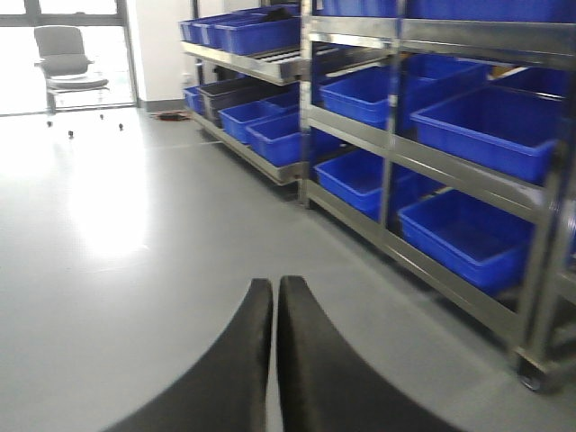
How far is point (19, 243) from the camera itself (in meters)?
2.04

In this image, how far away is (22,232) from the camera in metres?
2.13

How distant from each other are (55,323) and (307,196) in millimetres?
1357

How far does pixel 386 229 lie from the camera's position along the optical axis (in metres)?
1.83

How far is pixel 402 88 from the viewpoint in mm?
1638

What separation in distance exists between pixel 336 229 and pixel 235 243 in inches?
19.99

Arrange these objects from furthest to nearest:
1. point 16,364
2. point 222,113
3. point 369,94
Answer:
point 222,113
point 369,94
point 16,364

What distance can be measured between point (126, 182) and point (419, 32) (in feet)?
6.39

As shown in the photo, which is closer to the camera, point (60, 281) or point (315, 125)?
point (60, 281)

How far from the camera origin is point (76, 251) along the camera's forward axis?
1.97m

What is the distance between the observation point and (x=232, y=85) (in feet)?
11.35

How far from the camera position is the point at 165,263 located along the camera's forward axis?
1.94 metres

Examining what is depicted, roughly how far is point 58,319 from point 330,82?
160.8 cm

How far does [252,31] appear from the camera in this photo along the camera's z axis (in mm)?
2562

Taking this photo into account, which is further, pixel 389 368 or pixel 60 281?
pixel 60 281

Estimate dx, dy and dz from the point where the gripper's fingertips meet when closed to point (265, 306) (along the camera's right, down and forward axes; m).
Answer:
(-0.003, -0.005, -0.018)

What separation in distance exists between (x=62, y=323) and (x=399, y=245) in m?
1.25

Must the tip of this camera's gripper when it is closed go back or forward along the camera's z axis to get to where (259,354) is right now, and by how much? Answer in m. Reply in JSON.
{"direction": "back", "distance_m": 0.039}

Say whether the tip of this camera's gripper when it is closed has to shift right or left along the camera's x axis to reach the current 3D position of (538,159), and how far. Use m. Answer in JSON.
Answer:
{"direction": "right", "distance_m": 0.677}

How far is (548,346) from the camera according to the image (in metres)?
1.24

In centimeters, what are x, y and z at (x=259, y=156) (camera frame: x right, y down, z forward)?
(-10.9, -23.4, 262.3)

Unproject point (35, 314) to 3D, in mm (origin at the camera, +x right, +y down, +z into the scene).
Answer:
(-843, 414, 1559)

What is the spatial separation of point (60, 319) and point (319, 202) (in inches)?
50.91

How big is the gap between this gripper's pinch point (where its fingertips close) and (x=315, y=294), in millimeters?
1640

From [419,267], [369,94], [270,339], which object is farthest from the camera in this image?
[369,94]

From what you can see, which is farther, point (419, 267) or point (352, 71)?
point (352, 71)

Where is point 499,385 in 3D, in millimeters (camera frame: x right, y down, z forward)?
(637, 549, 1295)
